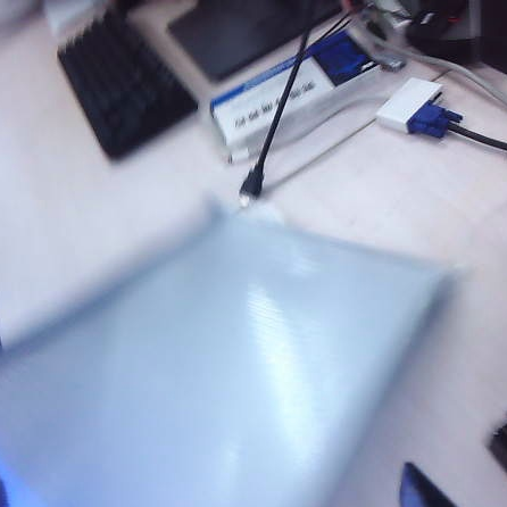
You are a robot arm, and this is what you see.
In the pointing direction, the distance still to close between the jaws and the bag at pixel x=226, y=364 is two hundred sixty-nine millimetres.
